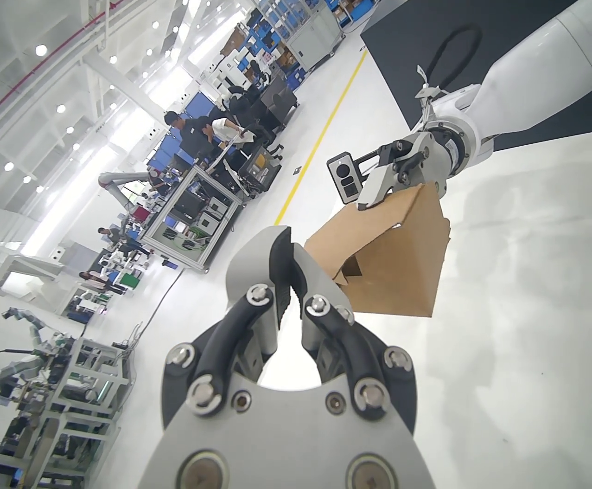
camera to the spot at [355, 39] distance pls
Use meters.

4.19 meters.

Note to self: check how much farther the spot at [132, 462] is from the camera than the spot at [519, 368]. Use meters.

1.63 meters.

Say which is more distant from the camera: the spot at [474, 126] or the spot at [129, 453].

The spot at [129, 453].

